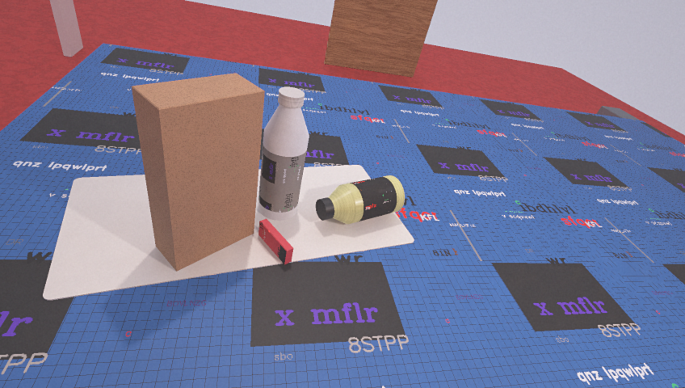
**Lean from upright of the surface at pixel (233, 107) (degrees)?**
0 deg

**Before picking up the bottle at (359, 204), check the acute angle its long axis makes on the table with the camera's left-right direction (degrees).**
31 deg

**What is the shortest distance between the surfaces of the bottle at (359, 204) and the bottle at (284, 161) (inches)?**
1.0 in

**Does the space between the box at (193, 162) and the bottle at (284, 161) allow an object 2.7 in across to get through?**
no

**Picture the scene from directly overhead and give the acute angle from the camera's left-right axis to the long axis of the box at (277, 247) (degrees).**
48 deg

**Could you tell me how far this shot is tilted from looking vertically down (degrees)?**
54 deg

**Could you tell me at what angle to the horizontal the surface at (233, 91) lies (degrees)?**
1 deg

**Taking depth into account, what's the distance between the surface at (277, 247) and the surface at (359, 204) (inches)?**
5.0 in

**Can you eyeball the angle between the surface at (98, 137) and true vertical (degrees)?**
90 deg

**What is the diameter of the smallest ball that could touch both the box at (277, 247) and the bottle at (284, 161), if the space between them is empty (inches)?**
1.1 in

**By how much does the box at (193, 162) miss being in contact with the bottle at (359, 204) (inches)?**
3.5 in

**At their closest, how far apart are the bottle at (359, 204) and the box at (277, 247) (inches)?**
2.7 in

